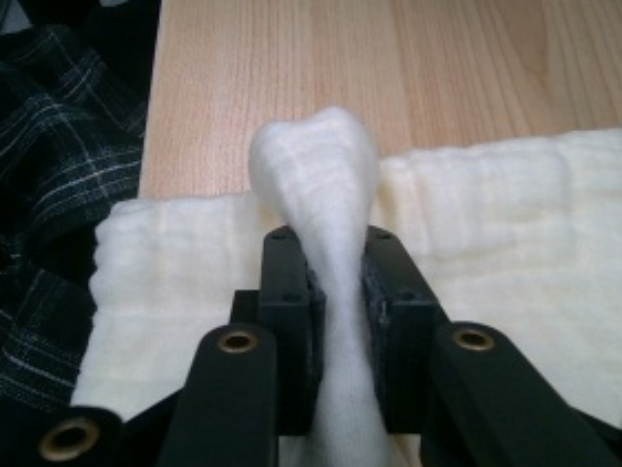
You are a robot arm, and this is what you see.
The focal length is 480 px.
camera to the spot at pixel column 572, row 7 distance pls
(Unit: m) Approximately 0.153 m.
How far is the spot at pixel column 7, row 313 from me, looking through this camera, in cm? 19.2 cm, roughly.
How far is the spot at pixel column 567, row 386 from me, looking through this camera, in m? Approximately 0.108 m.
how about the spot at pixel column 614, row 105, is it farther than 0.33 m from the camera No.
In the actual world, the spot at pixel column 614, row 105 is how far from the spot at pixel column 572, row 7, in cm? I get 3.9 cm.
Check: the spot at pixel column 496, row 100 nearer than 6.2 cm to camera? No.
